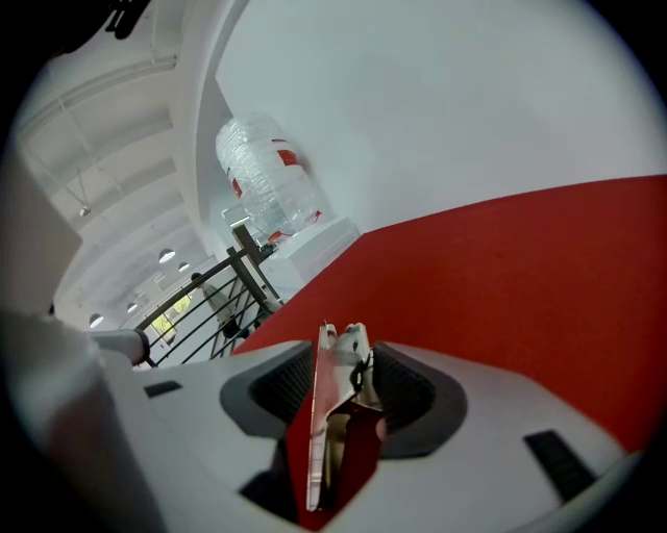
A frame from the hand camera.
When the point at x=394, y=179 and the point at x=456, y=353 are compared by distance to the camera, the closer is the point at x=456, y=353.
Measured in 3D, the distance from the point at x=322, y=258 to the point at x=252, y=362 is 0.374 m.
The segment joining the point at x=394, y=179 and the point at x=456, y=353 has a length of 0.429 m.
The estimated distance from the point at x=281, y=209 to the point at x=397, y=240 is 0.344 m.
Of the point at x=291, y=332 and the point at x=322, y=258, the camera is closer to the point at x=291, y=332.
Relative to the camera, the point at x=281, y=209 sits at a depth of 0.452 m.
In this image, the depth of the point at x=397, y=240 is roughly 0.341 m.
